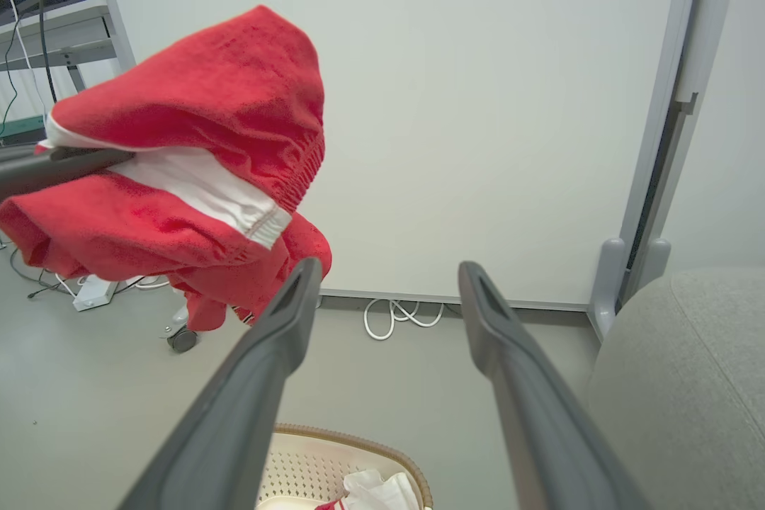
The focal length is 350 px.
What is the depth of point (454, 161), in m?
0.659
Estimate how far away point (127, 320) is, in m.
0.959
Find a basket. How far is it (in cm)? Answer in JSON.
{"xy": [314, 455], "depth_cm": 46.3}
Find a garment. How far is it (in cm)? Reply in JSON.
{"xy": [185, 214], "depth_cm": 13.7}
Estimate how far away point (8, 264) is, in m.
1.319
